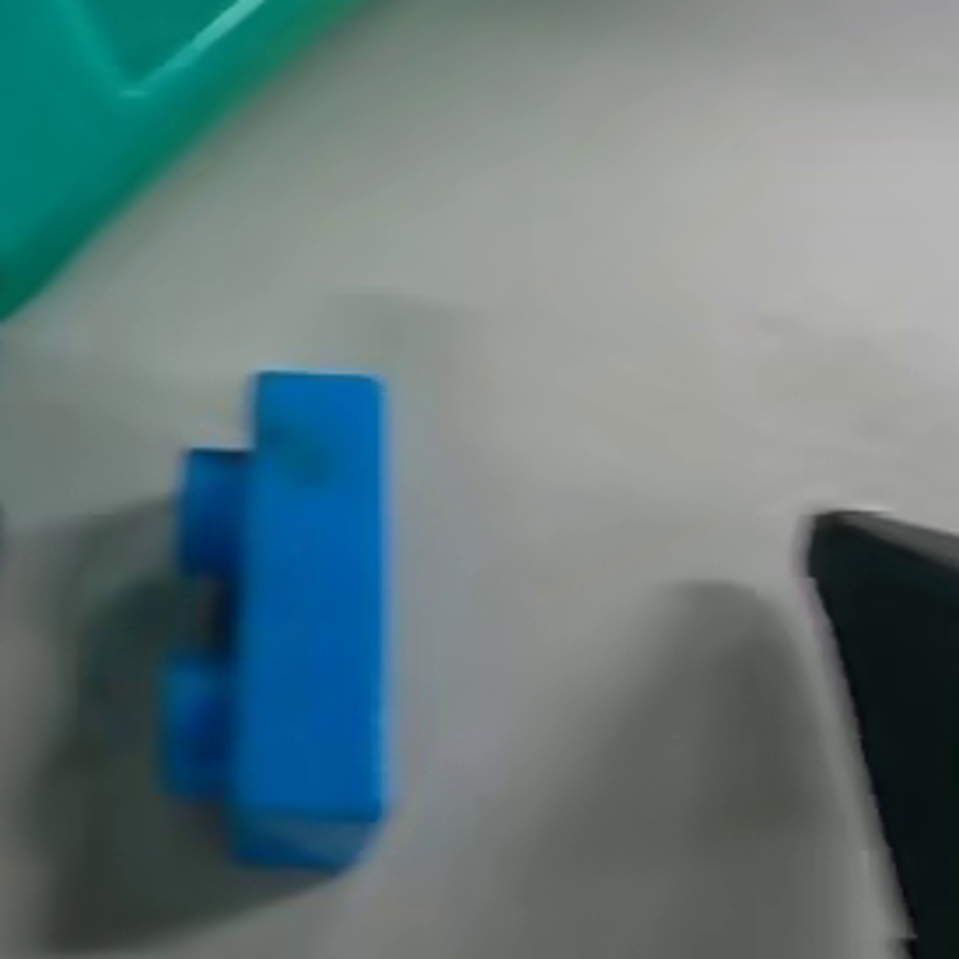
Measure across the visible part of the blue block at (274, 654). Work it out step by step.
True size ≈ 3.4 cm
Edges: (274, 372), (274, 862)
Size in the image = 862 − 372 = 490 px
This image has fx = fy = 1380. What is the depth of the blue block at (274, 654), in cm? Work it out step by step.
Depth = focal length × true size / size in the image = 1380 × 3.4 / 490 = 9.6 cm
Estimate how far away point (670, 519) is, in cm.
11.1
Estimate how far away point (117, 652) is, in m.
0.105
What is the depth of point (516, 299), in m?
0.121
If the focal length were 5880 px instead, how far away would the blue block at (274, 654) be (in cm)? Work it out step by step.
Depth = focal length × true size / size in the image = 5880 × 3.4 / 490 = 40.8 cm
